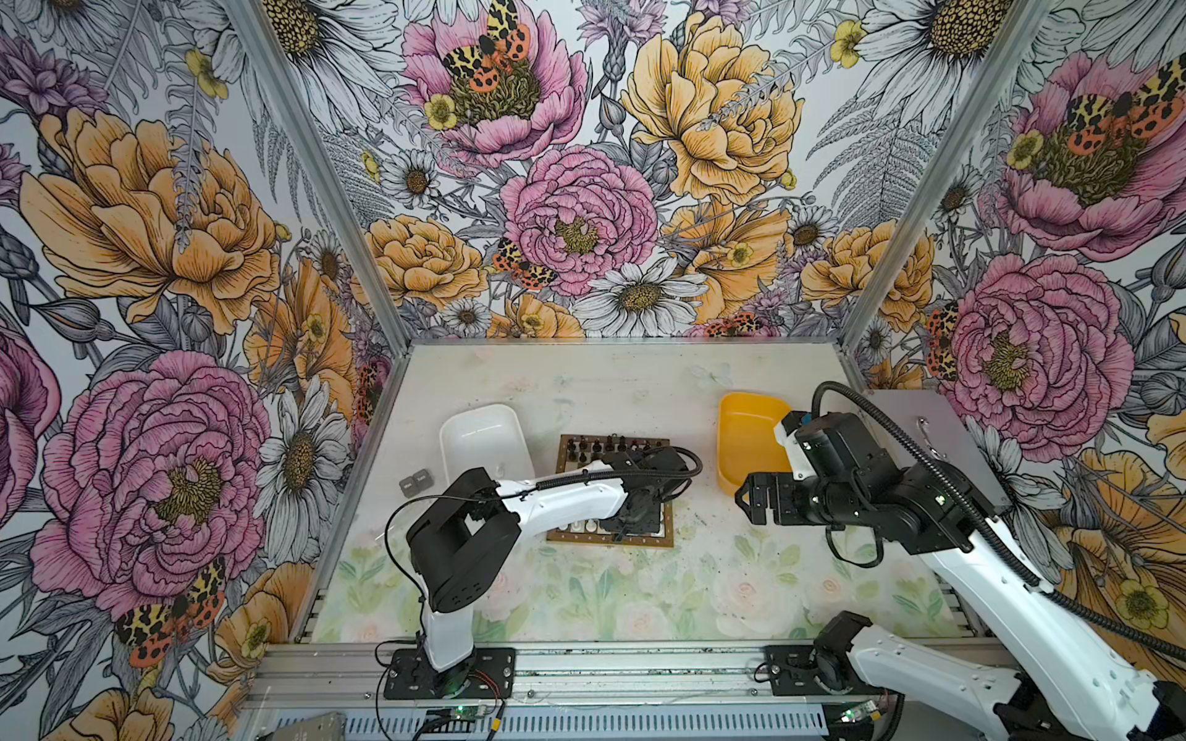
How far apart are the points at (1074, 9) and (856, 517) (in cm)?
82.5
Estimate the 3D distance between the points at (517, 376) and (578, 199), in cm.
44.5
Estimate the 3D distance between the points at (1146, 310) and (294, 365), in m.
1.284
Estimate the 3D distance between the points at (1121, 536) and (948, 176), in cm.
67.6
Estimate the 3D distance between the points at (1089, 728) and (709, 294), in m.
0.958
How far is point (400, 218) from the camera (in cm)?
102.2
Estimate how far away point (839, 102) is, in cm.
85.9
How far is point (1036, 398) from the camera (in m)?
0.747
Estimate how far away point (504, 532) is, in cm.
46.4
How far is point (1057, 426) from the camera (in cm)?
71.2
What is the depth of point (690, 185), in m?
0.973
